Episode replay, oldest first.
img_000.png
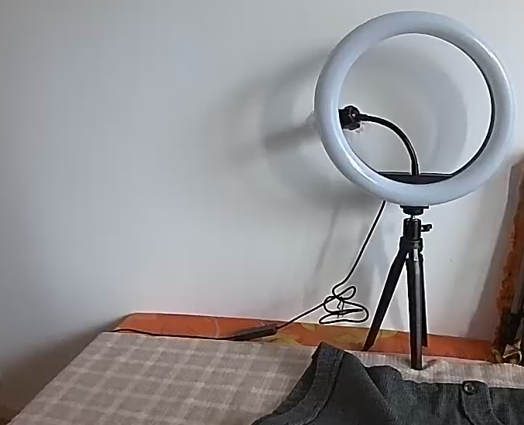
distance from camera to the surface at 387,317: 0.713 m
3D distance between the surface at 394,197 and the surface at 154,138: 0.392 m
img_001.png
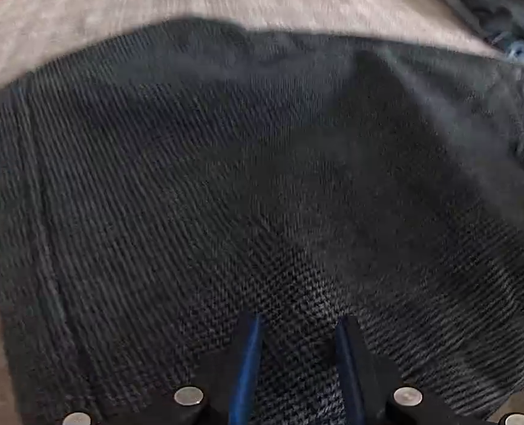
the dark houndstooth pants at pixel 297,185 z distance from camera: 0.173 m
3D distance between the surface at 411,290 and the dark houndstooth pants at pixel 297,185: 0.071 m
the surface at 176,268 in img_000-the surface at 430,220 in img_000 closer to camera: the surface at 430,220 in img_000
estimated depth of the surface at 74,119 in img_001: 0.191 m
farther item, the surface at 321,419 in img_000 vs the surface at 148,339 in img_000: the surface at 148,339 in img_000
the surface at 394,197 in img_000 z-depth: 0.586 m
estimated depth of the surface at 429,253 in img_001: 0.167 m
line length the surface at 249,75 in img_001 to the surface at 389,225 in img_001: 0.121 m
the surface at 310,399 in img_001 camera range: 0.111 m
